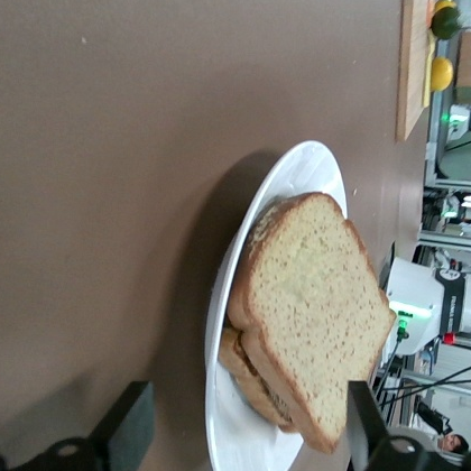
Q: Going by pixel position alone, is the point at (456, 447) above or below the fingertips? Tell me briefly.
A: The point at (456, 447) appears below the fingertips in the shot.
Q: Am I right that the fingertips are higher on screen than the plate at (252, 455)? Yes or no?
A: Yes.
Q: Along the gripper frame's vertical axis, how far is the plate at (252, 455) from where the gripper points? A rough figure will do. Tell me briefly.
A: Move 0.08 m down.
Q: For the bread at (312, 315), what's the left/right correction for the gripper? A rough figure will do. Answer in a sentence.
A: Relative to the jaws, the side-to-side position of the bread at (312, 315) is 0.03 m to the right.
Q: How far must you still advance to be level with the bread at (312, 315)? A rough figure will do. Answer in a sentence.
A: In the pointing direction, the distance still to close between the jaws and the bread at (312, 315) is 0.09 m.
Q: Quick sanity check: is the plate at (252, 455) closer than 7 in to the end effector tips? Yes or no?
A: Yes.
